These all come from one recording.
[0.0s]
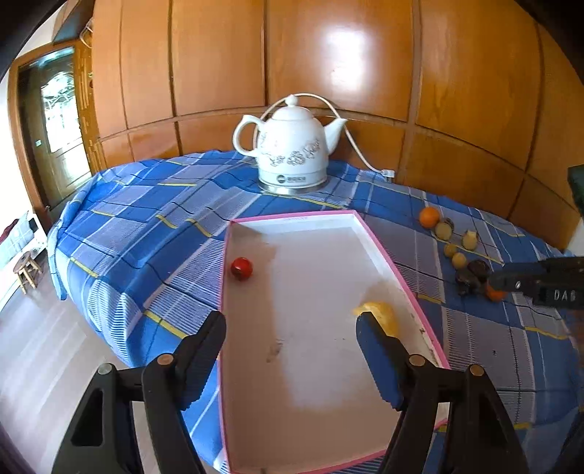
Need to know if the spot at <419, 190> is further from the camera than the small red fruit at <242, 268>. Yes
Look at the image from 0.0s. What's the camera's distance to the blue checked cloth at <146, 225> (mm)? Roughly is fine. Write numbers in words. Three hundred thirty-six millimetres
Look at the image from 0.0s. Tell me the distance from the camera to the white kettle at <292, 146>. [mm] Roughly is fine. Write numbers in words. Three hundred eighty millimetres
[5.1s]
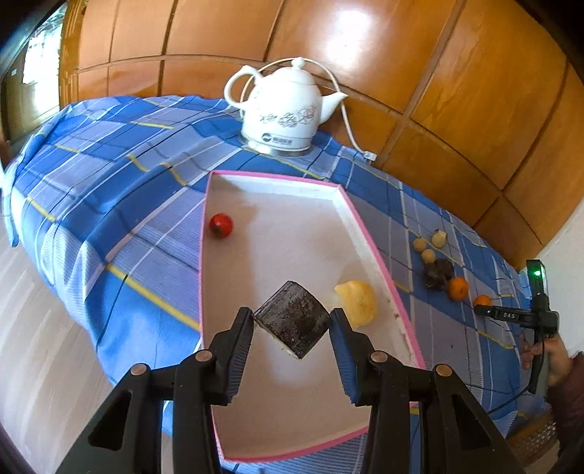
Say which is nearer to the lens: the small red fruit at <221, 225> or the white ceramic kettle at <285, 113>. The small red fruit
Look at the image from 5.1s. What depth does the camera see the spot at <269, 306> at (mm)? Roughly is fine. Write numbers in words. One hundred ten millimetres
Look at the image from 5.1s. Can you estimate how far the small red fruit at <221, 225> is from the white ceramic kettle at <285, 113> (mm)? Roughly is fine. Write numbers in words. Two hundred fifty-three millimetres
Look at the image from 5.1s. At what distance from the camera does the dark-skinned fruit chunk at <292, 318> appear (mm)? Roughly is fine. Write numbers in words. One hundred nine millimetres
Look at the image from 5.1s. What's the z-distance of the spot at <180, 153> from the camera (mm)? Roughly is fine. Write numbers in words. Two hundred ninety-seven millimetres
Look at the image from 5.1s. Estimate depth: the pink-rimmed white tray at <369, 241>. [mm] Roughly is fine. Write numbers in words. Two hundred sixty-one millimetres
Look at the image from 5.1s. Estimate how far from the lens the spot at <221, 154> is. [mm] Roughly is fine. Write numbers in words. Three hundred fifty-one millimetres
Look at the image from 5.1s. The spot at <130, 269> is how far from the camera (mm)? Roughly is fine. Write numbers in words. One hundred seventy-eight millimetres
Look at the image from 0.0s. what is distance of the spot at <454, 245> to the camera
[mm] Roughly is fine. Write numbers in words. Three hundred twenty-seven millimetres
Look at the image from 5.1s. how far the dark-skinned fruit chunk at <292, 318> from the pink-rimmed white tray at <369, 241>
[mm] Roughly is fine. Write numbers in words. One hundred eighty-six millimetres
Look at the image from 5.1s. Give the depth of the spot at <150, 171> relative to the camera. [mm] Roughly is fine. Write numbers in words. Two hundred forty-five millimetres
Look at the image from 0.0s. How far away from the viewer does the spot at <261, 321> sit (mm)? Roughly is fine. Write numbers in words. Two hundred eighteen millimetres
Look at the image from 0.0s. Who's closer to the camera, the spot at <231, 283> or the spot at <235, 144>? The spot at <231, 283>
